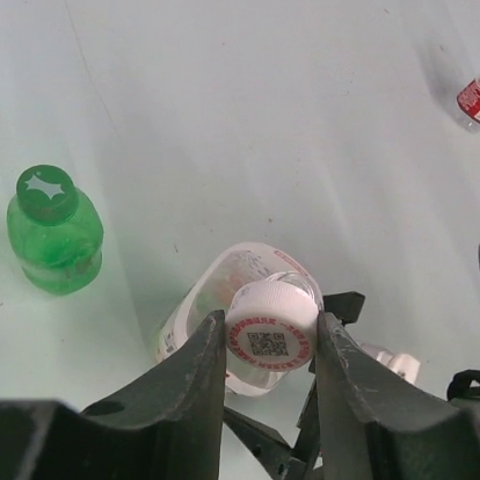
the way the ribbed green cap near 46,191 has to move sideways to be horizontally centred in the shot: right.
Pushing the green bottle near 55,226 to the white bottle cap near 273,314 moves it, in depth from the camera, closer
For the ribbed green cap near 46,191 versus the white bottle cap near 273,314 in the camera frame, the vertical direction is up.
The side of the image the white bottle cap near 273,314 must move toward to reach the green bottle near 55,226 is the left.
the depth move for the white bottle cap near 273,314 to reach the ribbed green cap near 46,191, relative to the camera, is farther
